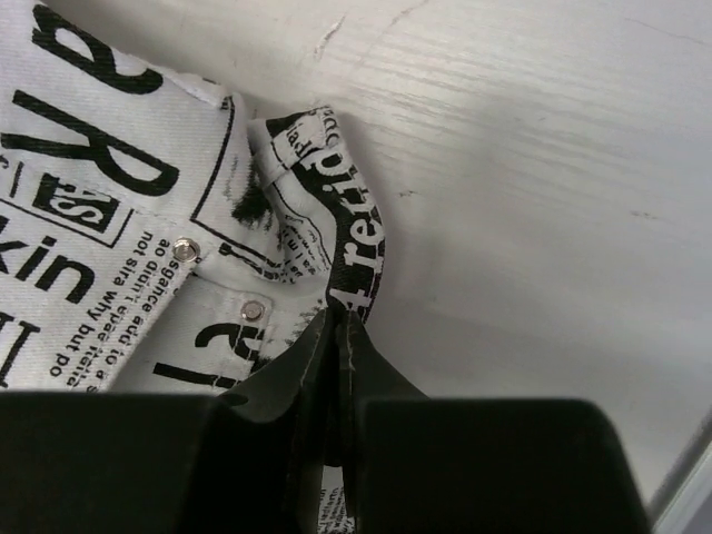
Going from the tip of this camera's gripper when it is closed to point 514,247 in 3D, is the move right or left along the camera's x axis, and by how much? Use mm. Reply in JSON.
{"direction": "right", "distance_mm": 61}

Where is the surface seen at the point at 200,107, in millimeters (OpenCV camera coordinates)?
(-44, -47, 123)

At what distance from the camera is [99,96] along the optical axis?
0.113 meters

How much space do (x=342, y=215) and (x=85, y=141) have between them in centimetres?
7.6

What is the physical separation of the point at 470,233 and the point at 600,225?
42 millimetres

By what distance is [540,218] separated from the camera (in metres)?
0.146

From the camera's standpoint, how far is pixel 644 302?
14.5 centimetres

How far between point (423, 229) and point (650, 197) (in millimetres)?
72

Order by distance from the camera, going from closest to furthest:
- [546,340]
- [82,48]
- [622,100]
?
[82,48]
[622,100]
[546,340]

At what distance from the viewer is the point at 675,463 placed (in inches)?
6.26

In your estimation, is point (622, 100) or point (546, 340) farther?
point (546, 340)

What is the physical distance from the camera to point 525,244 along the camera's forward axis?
14.9 cm

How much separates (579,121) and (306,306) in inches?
4.33

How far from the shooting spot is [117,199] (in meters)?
0.129

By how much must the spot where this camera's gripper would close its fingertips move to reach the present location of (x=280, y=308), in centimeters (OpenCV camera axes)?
(-2.2, -0.4, 1.2)

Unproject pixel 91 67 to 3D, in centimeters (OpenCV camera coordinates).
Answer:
(-6.8, -5.3, 11.0)

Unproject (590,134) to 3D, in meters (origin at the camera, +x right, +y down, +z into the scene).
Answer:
(0.073, -0.044, 0.135)

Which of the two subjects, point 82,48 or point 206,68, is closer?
point 82,48

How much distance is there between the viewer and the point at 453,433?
0.106 ft

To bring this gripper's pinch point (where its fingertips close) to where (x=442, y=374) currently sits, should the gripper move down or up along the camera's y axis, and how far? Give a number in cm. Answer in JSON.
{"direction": "down", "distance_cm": 2.3}

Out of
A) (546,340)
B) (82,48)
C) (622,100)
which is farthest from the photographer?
(546,340)

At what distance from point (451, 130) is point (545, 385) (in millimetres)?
99

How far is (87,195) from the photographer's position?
12.6cm

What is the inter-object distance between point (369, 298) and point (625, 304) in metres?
0.087

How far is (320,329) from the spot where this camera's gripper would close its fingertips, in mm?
28

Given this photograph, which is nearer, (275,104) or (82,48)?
(82,48)

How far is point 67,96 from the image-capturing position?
112mm
